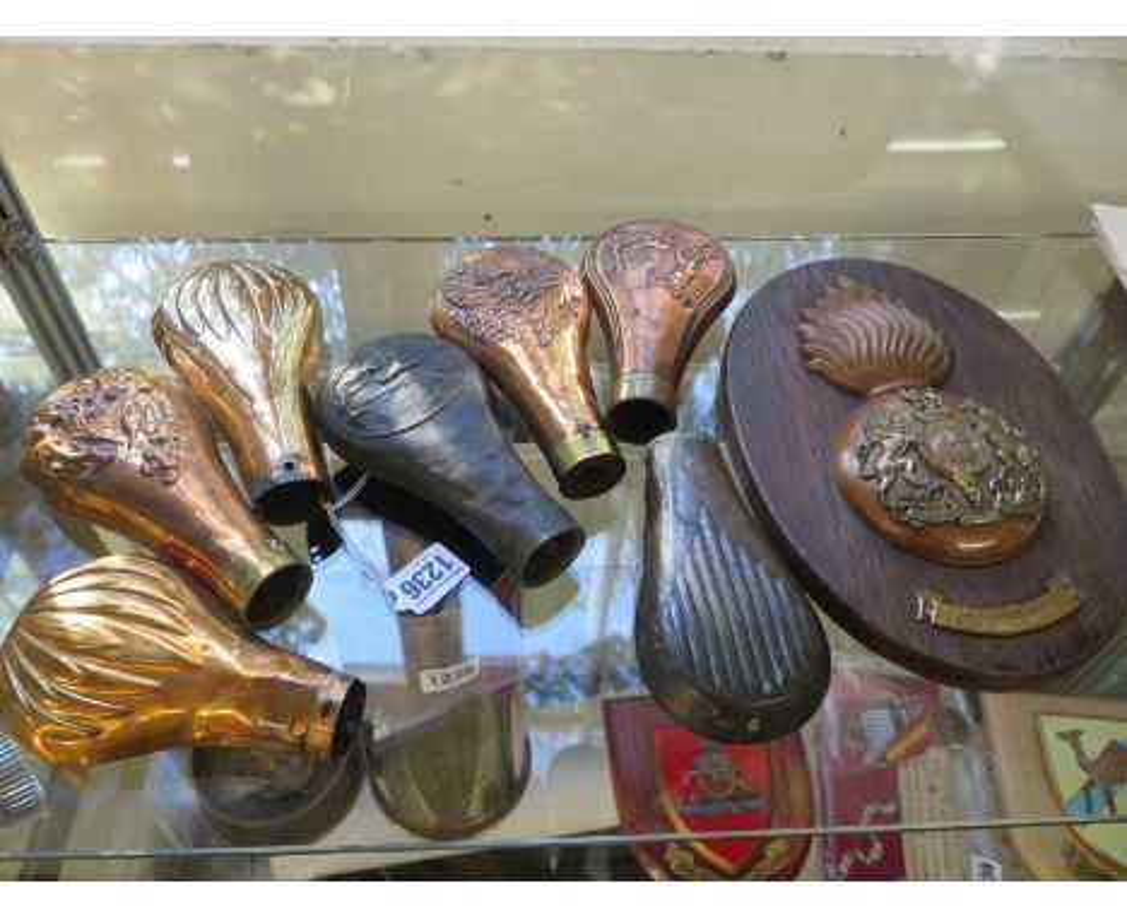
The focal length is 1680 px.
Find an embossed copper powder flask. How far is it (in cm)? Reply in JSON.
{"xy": [721, 605], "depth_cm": 78.6}
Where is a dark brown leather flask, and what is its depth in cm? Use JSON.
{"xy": [444, 449], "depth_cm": 84.0}
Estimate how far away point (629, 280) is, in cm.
91.9
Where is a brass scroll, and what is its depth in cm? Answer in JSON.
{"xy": [1002, 615], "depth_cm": 80.1}
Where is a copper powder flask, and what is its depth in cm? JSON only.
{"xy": [160, 485], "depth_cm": 81.9}
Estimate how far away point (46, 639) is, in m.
0.767
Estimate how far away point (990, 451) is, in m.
0.839
